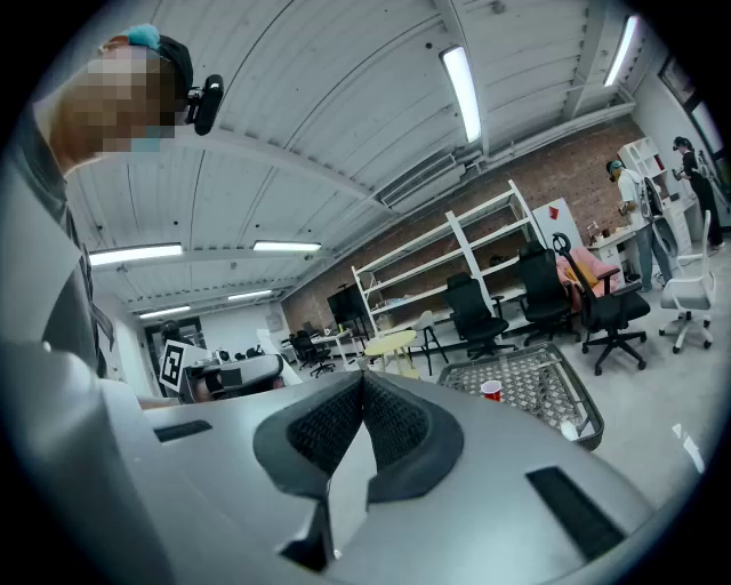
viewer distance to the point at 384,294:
3.7 metres.
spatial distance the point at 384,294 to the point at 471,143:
3.1 metres.
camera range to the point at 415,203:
2.8 metres.
